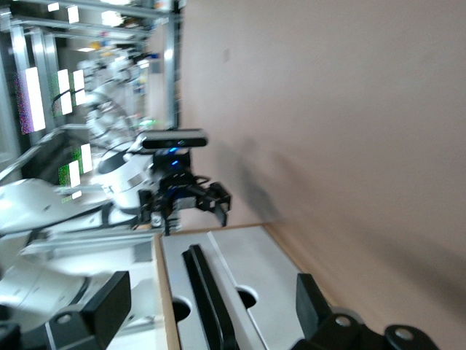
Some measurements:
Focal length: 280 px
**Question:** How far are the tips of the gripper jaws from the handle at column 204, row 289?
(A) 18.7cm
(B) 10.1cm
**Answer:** (A) 18.7cm

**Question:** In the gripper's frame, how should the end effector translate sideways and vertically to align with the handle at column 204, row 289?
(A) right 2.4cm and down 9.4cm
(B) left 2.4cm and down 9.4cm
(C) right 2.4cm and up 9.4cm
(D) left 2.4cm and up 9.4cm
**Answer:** (B) left 2.4cm and down 9.4cm

